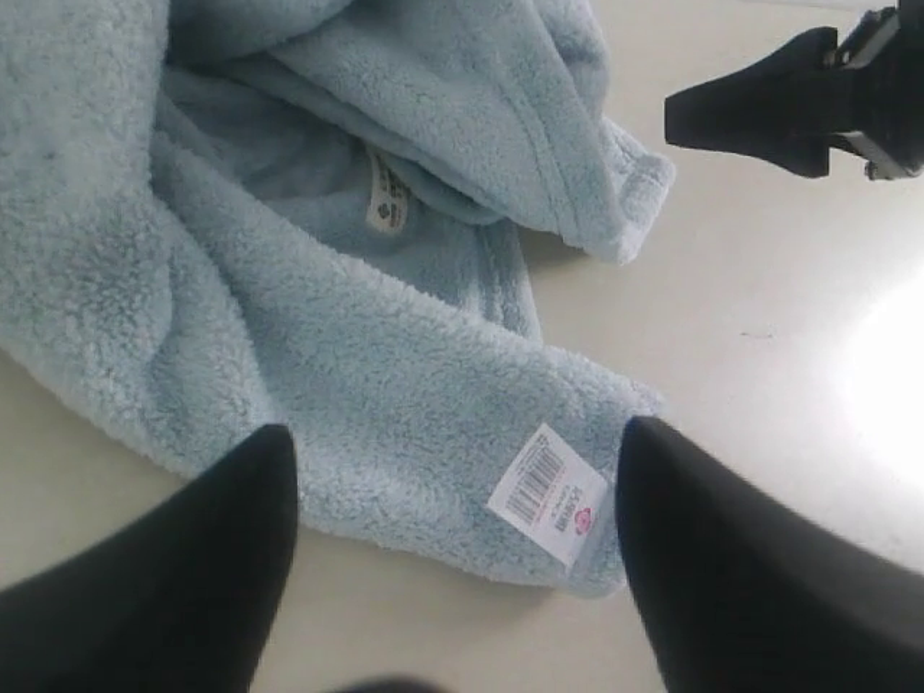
**Does the direction the gripper faces take it within 3 centimeters of the towel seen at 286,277? Format: JSON**
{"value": false}

**In which direction and by how much should the end effector translate sideways to align with the white label seen at 550,494, in centimetres? Format: JSON Count right as positive.**
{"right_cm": 2.7}

**Advance the TCP 6.4 centimeters along its approach direction: would it remain short of the towel? Format: JSON**
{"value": true}

